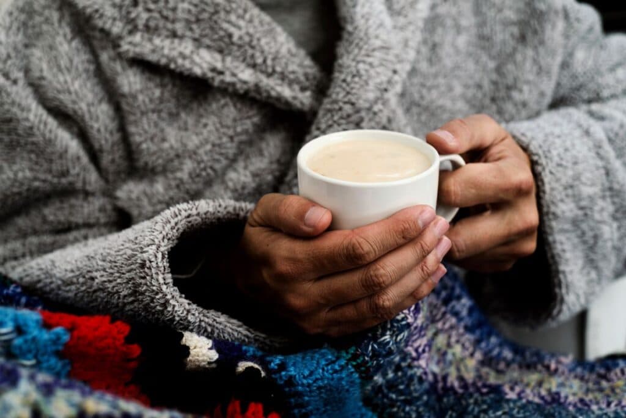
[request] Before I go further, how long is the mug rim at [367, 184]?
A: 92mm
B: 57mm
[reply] A
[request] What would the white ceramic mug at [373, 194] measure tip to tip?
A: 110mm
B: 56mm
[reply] A
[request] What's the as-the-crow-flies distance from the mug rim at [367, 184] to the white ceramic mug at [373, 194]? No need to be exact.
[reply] 10mm
